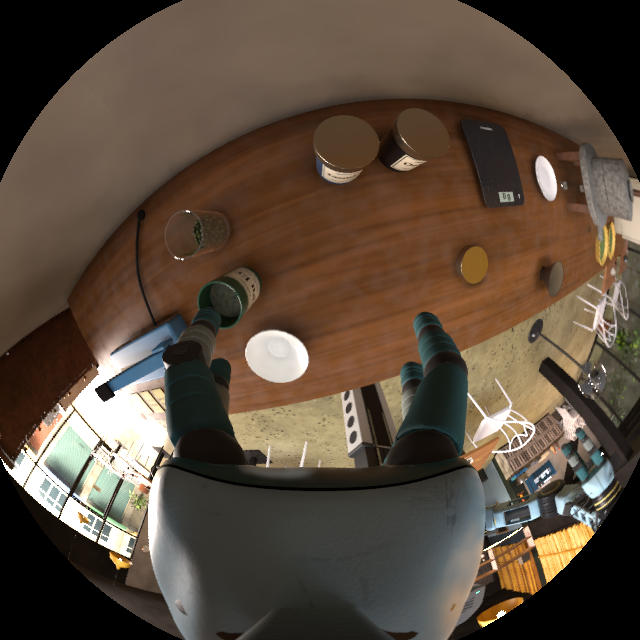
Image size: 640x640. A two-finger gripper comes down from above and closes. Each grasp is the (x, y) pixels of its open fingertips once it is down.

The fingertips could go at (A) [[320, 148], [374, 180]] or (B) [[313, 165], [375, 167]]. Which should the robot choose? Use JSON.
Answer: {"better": "B", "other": "finger_hits_object"}

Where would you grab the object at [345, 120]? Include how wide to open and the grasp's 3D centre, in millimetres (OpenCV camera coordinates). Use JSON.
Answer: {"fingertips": [[309, 144], [363, 175]], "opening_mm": 90, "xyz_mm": [24, -226, 234]}

